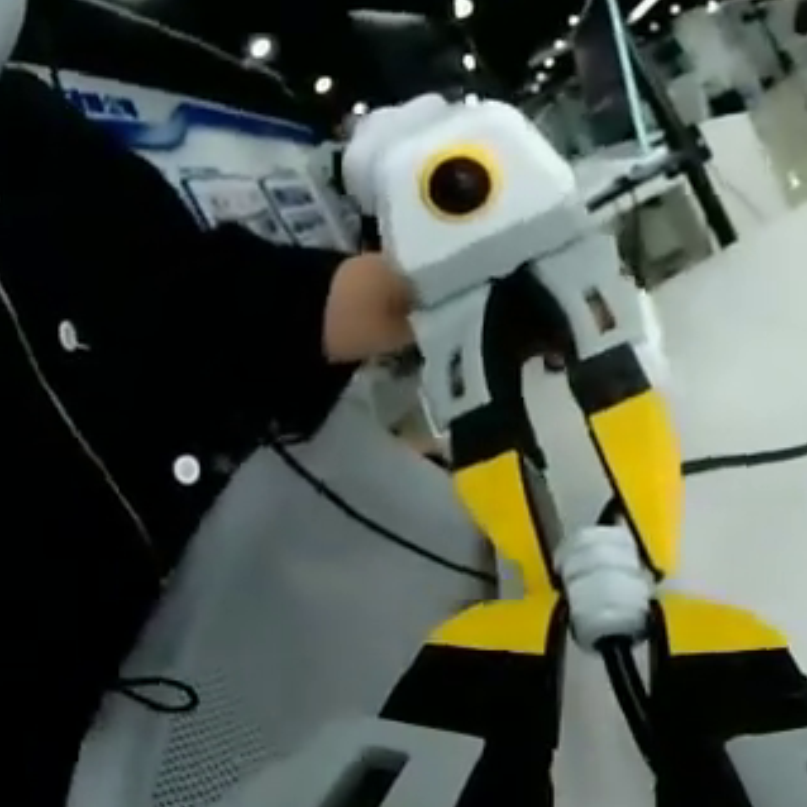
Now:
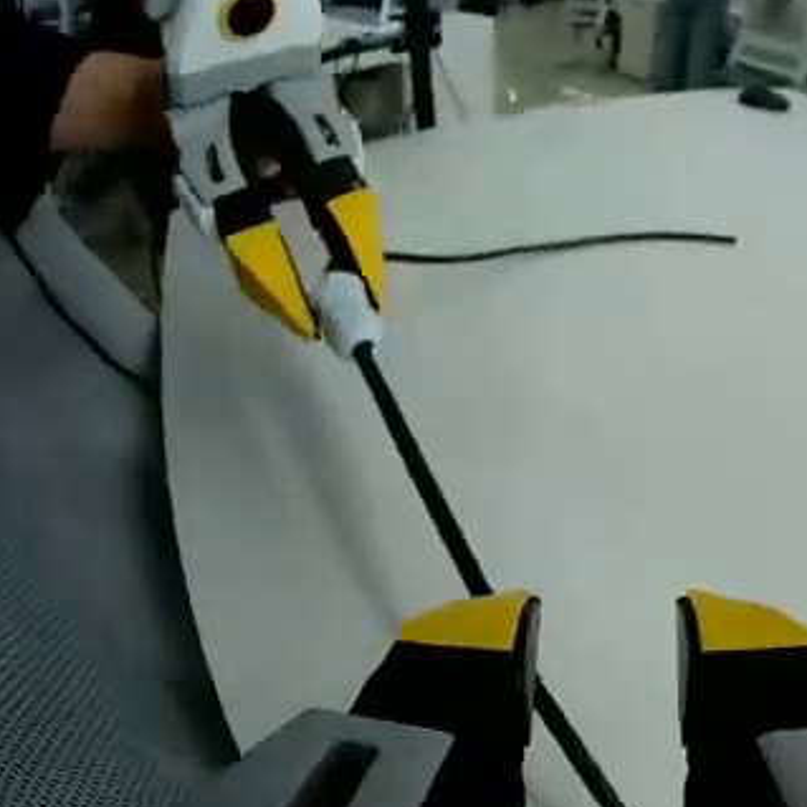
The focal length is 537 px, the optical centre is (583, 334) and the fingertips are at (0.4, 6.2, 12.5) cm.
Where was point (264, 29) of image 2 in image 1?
[487, 200]
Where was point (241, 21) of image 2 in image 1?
[451, 197]
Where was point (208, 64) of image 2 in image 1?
[438, 255]
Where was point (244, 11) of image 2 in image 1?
[449, 185]
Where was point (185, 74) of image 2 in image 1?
[414, 271]
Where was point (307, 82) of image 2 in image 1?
[572, 250]
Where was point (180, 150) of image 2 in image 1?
[425, 359]
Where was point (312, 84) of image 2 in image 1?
[580, 251]
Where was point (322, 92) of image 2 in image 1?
[596, 254]
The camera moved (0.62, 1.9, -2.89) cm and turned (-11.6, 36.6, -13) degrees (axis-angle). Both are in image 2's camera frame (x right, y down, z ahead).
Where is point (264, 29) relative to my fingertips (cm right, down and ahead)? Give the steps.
In image 1: (487, 200)
Lens distortion: too large to triangulate
Depth by eye: about 17.4 cm
Right of the camera: about -13.8 cm
Down from the camera: about -13.3 cm
Offset = (right, down, depth) - fingertips = (-13.8, -13.3, 17.4) - (0.4, 6.2, 12.5) = (-14.2, -19.5, 4.9) cm
Between the fingers? no
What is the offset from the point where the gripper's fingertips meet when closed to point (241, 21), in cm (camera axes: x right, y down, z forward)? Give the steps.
In image 1: (451, 197)
Lens distortion: too large to triangulate
Depth by eye: about 16.4 cm
Right of the camera: about -14.5 cm
Down from the camera: about -13.3 cm
Offset = (right, down, depth) - fingertips = (-14.5, -13.3, 16.4) - (0.4, 6.2, 12.5) = (-14.9, -19.5, 3.9) cm
Between the fingers? no
